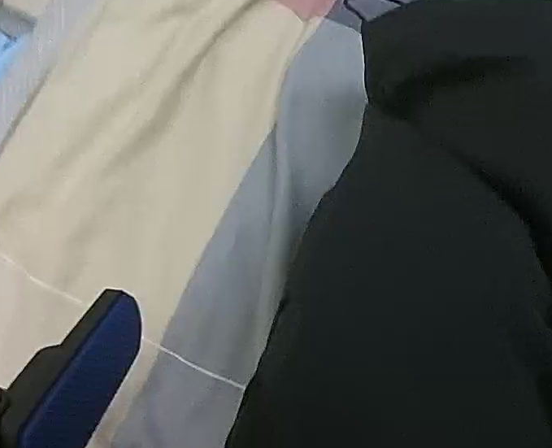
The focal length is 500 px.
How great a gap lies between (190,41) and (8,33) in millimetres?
187

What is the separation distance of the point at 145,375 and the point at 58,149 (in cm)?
14.5

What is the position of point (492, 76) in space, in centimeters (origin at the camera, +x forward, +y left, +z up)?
(15.9, -7.6, 5.1)

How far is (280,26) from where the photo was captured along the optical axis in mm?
333

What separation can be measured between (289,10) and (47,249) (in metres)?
0.235

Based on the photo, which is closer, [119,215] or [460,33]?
[460,33]

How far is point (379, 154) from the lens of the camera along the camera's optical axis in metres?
0.166

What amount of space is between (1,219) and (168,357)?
0.134 metres

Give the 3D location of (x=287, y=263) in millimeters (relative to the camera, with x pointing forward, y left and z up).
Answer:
(251, -5, -20)

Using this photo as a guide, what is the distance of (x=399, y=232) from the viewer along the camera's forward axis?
13.7 cm

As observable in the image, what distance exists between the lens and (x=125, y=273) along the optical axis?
254mm

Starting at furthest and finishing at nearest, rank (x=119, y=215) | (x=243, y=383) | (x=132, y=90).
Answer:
1. (x=132, y=90)
2. (x=119, y=215)
3. (x=243, y=383)

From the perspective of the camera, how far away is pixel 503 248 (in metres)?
0.125

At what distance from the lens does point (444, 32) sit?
0.581ft

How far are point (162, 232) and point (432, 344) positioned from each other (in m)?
0.181

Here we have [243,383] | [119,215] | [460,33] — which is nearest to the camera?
[460,33]

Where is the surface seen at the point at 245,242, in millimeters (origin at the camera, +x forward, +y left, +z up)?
(258, 16, -10)

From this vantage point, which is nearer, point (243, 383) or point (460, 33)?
point (460, 33)

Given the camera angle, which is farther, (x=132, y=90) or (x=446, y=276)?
(x=132, y=90)

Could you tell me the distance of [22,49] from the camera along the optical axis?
32.6cm

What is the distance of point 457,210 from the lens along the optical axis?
5.40 inches

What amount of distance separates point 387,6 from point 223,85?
14.1 cm

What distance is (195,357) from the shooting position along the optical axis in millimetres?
235
